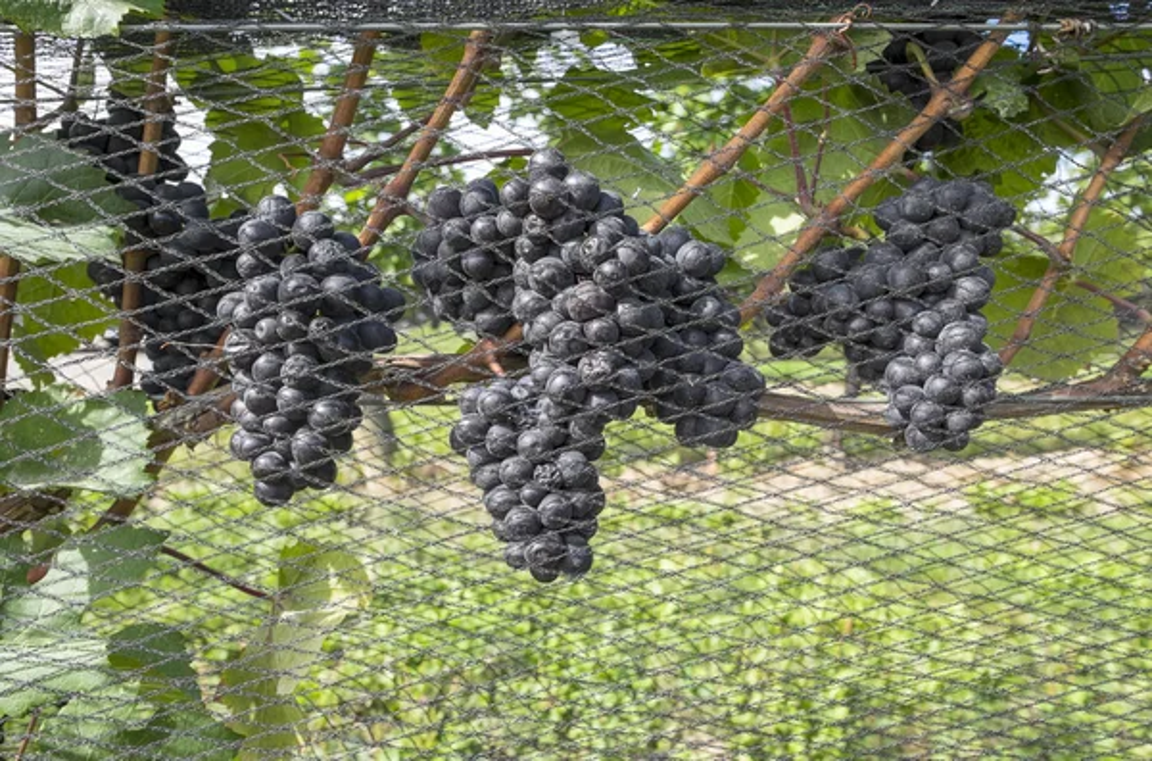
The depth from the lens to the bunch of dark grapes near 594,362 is 824 mm.
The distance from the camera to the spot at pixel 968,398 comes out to 852 mm.
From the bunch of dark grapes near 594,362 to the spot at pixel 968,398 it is 166 mm.
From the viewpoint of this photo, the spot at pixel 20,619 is 911 mm away.
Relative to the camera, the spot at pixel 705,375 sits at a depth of 850 mm.
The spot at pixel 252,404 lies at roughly 857 mm from the camera.
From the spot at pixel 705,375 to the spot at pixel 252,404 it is 198 mm.
